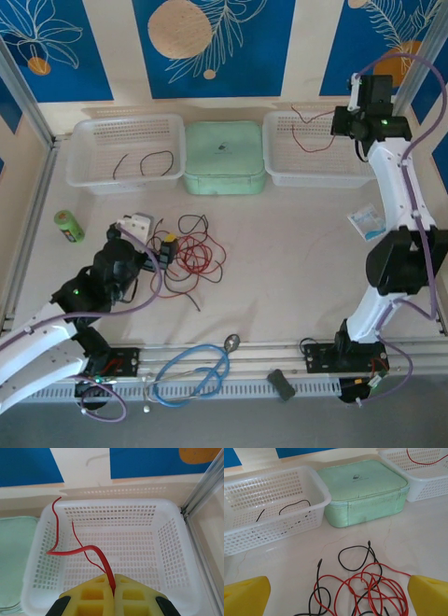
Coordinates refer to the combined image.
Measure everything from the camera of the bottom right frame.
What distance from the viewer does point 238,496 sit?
462mm

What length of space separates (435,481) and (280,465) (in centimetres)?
51.7

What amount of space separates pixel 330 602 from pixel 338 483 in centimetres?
31.9

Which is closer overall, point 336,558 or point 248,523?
point 336,558

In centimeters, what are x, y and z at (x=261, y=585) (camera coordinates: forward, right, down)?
(8.6, -4.7, 3.4)

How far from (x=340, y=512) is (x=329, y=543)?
0.09 m

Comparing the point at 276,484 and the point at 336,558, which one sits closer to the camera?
the point at 336,558

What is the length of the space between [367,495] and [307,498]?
0.24 metres

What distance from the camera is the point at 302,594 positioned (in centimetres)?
28.6

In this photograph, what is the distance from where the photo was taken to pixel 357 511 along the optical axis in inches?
14.84

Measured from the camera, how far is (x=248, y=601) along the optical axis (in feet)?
0.24

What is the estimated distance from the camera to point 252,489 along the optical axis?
46.7cm

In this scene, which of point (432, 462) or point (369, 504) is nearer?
point (369, 504)

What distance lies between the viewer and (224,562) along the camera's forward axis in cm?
35.2

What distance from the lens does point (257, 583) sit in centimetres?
8.2

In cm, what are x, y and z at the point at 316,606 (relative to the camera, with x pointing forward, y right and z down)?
(26.8, -3.9, 14.7)

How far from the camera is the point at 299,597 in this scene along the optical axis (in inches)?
11.15

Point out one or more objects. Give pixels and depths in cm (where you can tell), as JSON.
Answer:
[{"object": "black cable", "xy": [294, 503]}, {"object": "mint-green case", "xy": [363, 483], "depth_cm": 40.0}, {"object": "table", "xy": [420, 532], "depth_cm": 38.0}]
